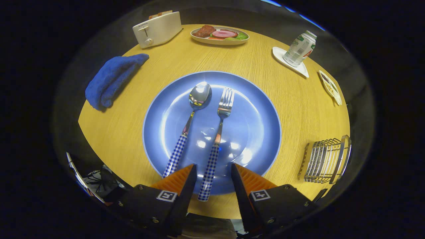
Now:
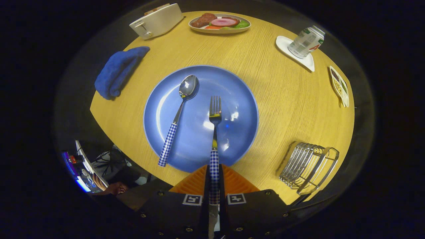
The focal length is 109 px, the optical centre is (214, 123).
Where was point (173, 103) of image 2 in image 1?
[181, 114]
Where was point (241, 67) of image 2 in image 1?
[249, 77]
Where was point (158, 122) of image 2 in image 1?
[162, 136]
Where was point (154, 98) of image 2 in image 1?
[157, 107]
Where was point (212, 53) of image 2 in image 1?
[217, 63]
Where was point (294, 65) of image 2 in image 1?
[292, 74]
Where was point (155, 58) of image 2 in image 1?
[155, 66]
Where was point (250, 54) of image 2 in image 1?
[254, 64]
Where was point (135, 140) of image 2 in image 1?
[131, 160]
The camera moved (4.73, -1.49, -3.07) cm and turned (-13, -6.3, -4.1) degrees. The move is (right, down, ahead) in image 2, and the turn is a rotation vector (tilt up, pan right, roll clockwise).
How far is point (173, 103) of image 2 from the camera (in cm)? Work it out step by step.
Same point in image 1: (181, 114)
Lens distortion: too large to triangulate
Depth by eye ≈ 19.3 cm
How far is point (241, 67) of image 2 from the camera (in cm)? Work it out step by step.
Same point in image 1: (249, 77)
Lens distortion: too large to triangulate
Depth by eye ≈ 19.5 cm
